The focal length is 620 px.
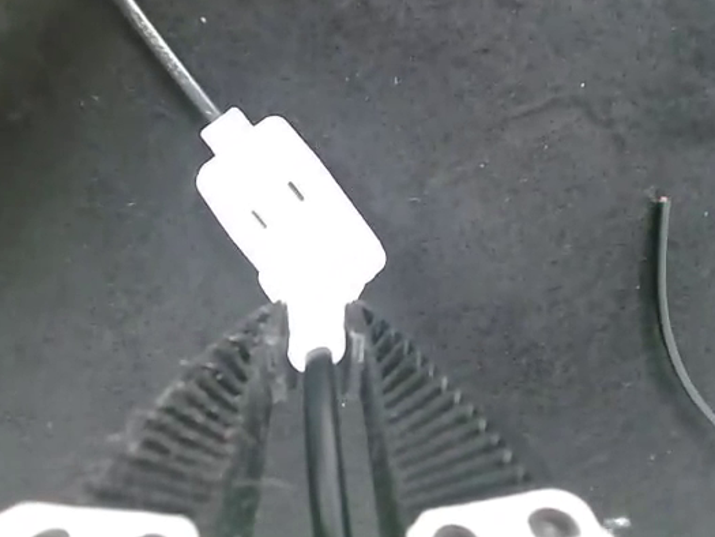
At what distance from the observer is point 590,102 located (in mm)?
175

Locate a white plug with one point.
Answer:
(319, 312)

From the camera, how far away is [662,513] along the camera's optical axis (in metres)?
0.223

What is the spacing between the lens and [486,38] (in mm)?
167

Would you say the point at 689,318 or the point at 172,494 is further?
the point at 689,318

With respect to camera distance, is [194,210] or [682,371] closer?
[194,210]

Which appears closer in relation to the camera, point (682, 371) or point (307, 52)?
point (307, 52)

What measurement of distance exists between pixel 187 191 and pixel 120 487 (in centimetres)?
10.2

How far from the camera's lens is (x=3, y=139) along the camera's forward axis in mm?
162

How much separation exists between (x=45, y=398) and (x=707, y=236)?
0.207 meters

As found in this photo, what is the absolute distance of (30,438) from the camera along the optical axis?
0.189 m

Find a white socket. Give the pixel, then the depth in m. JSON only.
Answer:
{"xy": [285, 210], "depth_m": 0.143}

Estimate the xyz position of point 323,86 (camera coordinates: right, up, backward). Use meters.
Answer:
(-0.009, 0.049, -0.166)

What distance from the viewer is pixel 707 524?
0.744 feet

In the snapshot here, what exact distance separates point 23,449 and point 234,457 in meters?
0.132

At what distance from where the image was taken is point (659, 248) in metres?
0.192

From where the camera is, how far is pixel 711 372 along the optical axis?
208 millimetres

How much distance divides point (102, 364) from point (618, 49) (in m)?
0.174

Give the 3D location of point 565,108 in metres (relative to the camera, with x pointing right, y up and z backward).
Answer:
(0.059, 0.046, -0.175)
